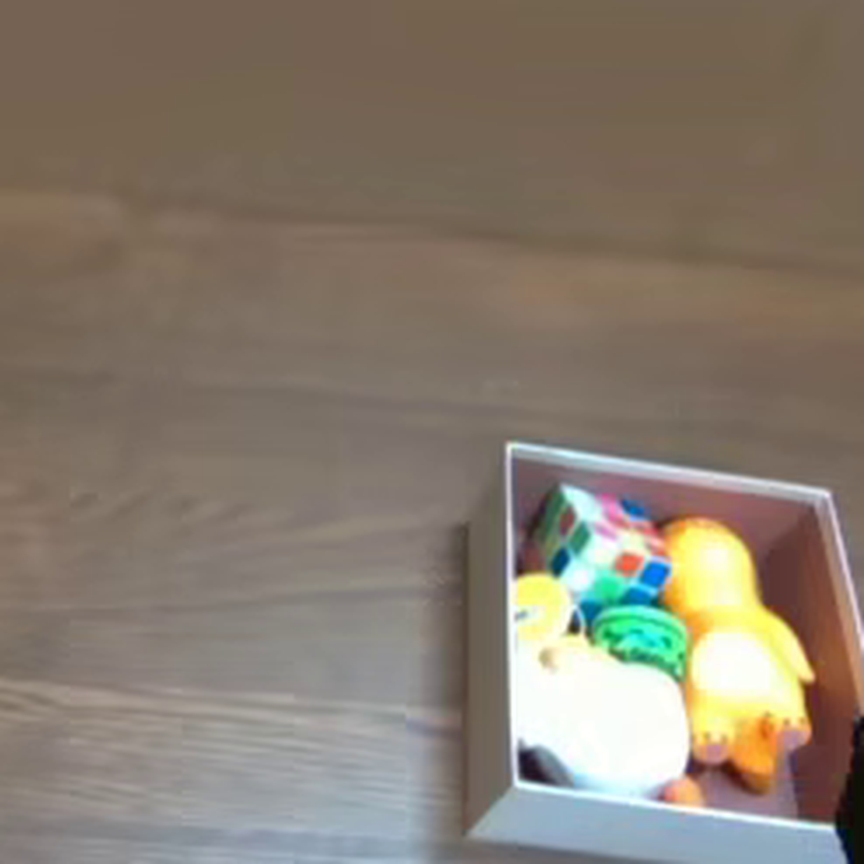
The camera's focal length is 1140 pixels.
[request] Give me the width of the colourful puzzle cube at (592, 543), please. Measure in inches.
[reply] About 3.1 inches across.
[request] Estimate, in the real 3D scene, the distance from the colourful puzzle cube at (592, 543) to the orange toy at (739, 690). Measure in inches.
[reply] approx 4.1 inches
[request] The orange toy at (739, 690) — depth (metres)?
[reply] The depth is 0.592 metres.
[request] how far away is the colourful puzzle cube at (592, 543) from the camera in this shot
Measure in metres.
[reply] Its depth is about 0.620 metres.
